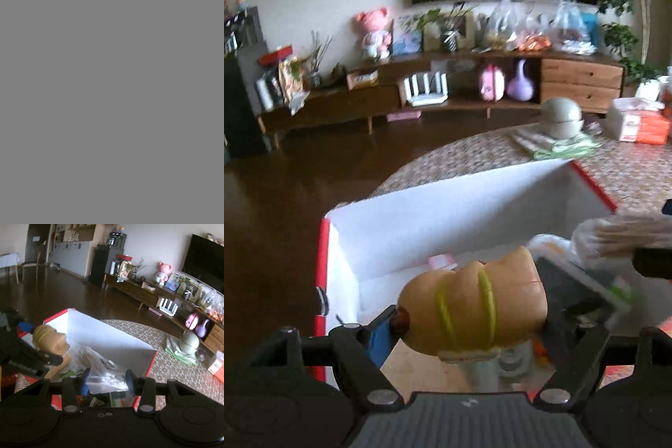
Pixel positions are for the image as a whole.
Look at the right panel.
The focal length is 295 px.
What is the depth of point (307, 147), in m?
1.86
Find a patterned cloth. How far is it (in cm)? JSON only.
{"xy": [649, 175], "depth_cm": 48.3}
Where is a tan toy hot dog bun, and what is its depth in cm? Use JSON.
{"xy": [476, 305], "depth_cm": 11.6}
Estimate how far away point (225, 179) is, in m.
1.75
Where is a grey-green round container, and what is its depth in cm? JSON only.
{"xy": [562, 118], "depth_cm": 51.7}
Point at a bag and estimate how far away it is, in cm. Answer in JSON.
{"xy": [629, 234], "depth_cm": 14.0}
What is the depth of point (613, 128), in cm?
59.0
